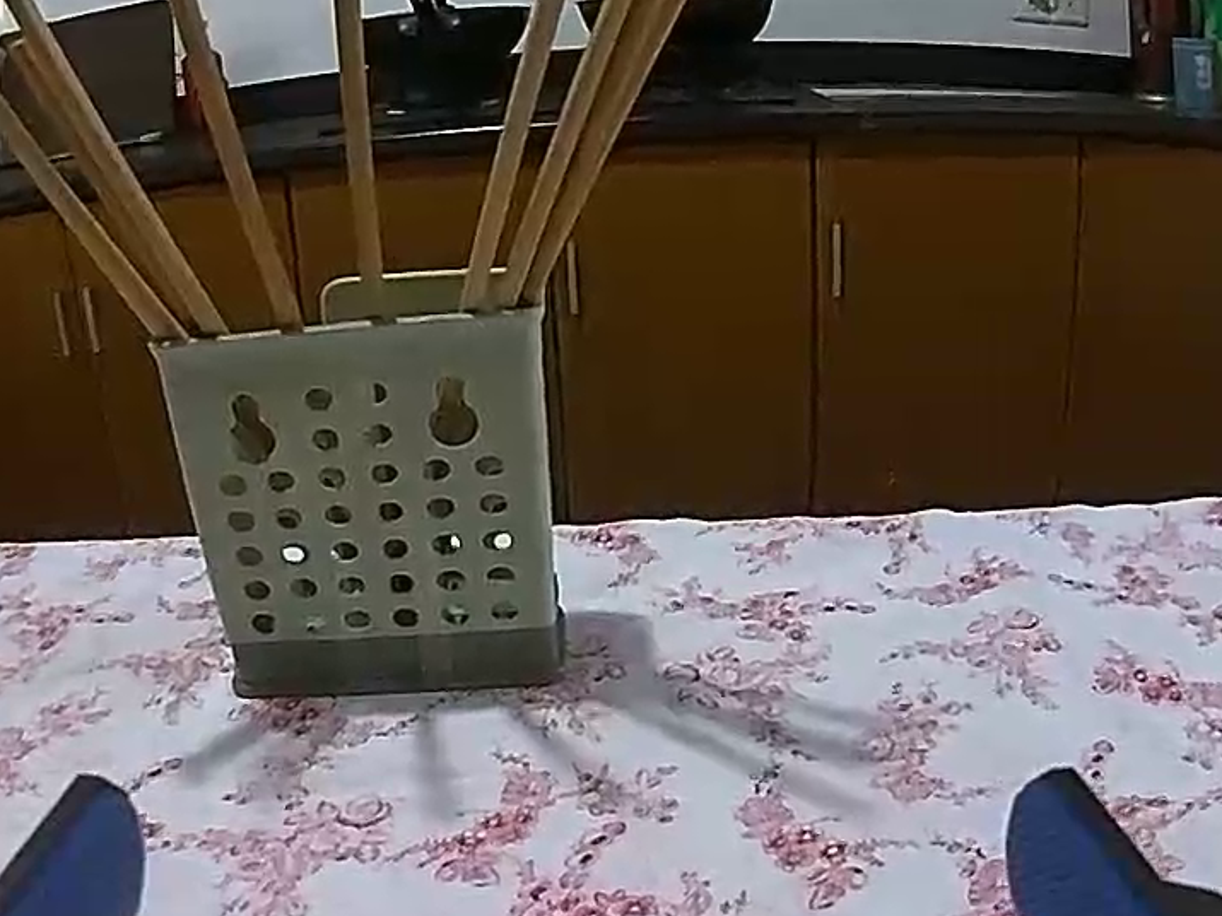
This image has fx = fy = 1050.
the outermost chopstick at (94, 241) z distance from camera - 0.309 m
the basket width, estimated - 0.129 m
